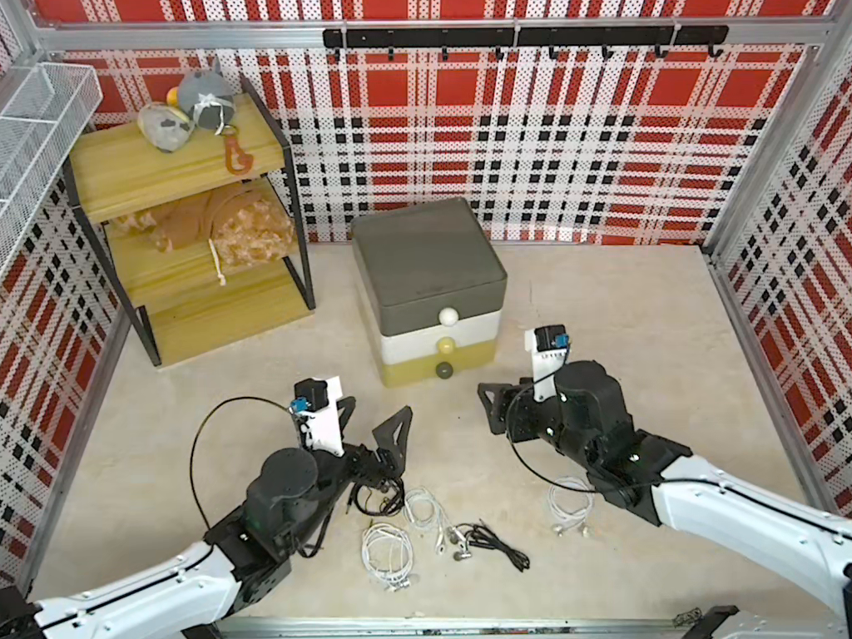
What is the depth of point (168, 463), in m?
0.953
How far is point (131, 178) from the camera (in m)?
0.856
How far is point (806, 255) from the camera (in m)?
1.011
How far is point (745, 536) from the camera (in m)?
0.518
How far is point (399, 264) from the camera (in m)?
0.926
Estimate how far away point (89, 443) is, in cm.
97.1
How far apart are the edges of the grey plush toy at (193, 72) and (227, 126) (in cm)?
8.9
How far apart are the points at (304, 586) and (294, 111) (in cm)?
75.2
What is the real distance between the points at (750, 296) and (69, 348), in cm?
124.9
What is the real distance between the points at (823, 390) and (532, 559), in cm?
55.9
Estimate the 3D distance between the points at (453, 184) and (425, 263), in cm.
32.8
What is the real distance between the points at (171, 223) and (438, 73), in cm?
48.4
